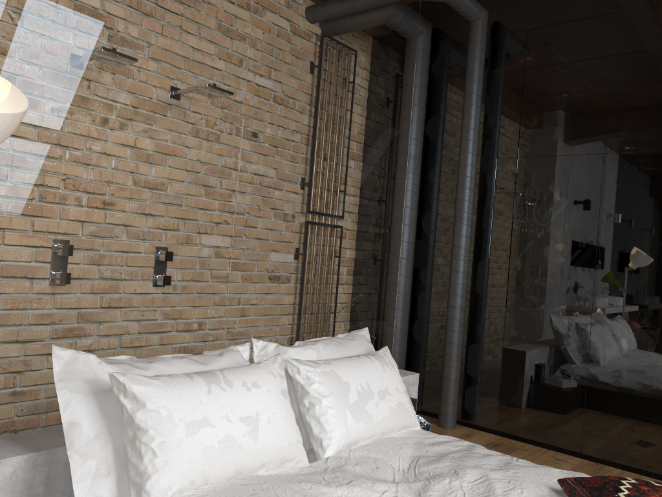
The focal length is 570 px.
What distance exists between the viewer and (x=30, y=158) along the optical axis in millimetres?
1925

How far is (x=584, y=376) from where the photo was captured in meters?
3.79

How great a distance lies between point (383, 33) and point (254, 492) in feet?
8.82

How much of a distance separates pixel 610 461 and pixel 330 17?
320 cm

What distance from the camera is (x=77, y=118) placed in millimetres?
2040

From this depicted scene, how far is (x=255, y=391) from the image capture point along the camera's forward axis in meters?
2.02

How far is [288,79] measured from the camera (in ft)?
9.32

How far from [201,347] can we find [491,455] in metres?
1.31

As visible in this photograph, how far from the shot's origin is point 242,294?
2.69m

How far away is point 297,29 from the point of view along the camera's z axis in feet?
9.41

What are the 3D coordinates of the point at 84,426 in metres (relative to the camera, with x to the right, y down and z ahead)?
(-0.75, 0.54, 1.74)

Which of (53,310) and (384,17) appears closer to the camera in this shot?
(53,310)

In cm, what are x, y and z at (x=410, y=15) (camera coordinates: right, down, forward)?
(51, -148, 365)

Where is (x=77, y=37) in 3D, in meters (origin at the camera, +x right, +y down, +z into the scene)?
(-0.90, -0.75, 2.02)

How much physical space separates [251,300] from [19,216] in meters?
1.11

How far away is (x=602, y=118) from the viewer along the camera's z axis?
382cm

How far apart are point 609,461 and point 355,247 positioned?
7.09 ft

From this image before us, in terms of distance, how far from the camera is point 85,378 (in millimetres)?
1817

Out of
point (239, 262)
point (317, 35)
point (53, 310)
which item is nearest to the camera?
point (53, 310)

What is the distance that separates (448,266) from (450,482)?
2.57 m

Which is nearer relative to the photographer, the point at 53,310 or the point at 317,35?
the point at 53,310

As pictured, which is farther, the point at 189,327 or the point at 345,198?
the point at 345,198

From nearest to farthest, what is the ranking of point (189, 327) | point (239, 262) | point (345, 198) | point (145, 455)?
point (145, 455) → point (189, 327) → point (239, 262) → point (345, 198)
